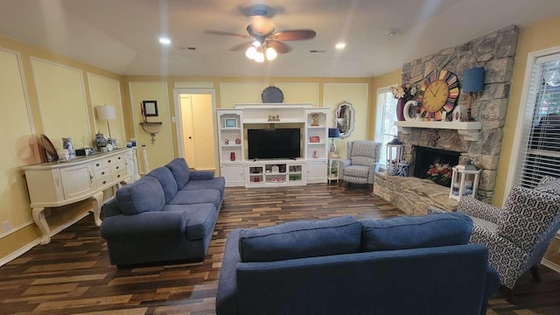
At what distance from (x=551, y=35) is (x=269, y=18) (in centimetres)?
301

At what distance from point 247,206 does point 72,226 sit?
261cm

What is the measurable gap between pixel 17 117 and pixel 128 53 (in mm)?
2108

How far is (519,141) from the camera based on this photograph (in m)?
2.73

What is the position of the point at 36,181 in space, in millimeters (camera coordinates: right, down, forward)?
(-2981, 294, 2875)

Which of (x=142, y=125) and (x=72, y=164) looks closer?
(x=72, y=164)

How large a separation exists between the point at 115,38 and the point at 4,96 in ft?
5.26

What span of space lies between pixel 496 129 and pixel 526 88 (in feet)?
1.66

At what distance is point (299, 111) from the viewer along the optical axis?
18.5 ft

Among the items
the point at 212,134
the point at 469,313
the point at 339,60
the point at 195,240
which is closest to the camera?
the point at 469,313

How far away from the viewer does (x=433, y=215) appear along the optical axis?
1.66 meters

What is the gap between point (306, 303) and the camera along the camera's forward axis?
1402 mm

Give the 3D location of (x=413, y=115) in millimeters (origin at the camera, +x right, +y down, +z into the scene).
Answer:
(2431, -773, 4281)

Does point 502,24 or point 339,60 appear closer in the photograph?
point 502,24

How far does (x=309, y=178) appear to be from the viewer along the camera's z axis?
5578 millimetres

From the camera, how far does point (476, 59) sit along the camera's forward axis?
309cm

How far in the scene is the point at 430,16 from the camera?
2.92 meters

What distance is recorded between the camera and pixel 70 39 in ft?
10.9

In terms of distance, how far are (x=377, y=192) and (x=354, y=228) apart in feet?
11.5

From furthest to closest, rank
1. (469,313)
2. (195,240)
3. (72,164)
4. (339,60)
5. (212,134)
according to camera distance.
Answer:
(212,134), (339,60), (72,164), (195,240), (469,313)

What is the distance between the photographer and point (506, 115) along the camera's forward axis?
9.36 feet

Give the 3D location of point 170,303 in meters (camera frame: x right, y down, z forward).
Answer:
(-0.96, 1.27, 2.05)

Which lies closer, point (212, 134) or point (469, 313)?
point (469, 313)
